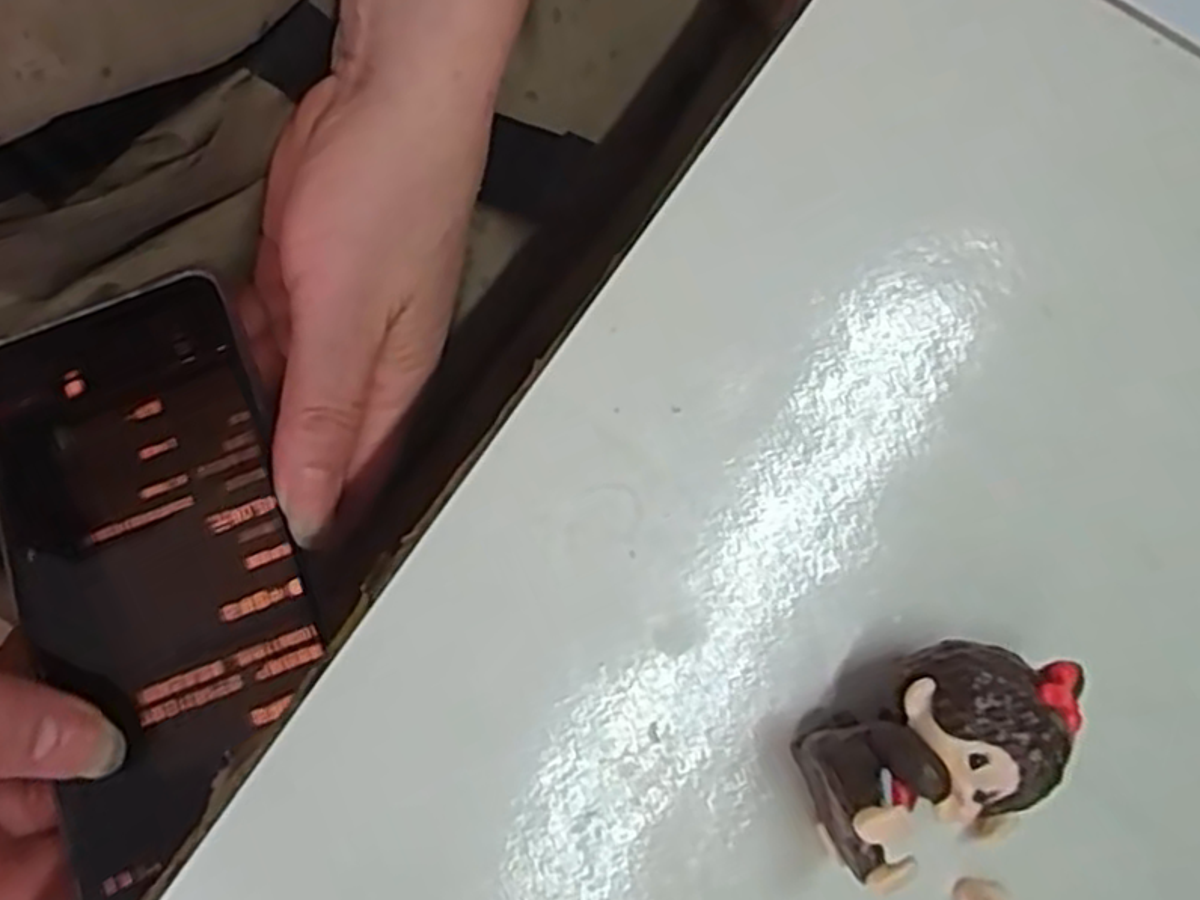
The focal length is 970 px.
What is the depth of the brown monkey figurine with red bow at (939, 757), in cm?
15.1
